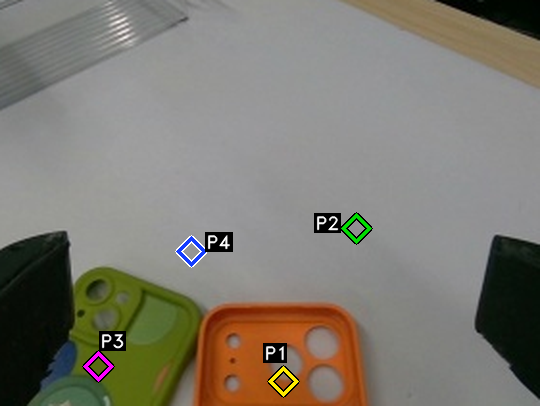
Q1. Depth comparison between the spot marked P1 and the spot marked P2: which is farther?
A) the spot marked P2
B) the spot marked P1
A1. A

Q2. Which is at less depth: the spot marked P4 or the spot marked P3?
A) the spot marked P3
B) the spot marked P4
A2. A

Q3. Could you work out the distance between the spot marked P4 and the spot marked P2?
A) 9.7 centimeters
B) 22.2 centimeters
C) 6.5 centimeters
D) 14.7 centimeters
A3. A

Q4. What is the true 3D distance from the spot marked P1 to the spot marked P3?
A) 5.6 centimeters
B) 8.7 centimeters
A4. B

